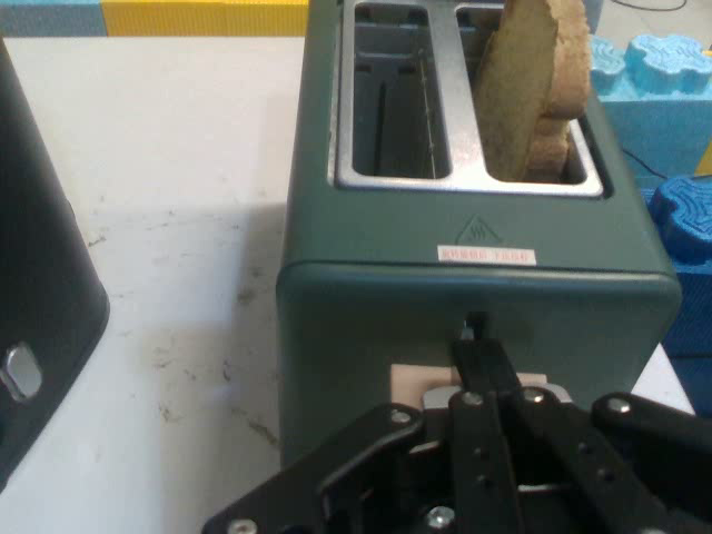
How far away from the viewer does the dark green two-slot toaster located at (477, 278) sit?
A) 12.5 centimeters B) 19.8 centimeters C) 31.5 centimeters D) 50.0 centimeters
B

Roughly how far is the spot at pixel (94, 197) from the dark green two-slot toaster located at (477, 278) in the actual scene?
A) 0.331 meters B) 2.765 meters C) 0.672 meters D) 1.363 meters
A

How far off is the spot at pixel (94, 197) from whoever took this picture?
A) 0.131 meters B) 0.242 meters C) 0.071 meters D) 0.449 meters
D

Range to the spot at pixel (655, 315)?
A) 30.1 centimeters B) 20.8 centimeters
B

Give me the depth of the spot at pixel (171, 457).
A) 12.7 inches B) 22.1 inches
A

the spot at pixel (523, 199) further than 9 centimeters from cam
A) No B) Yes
B

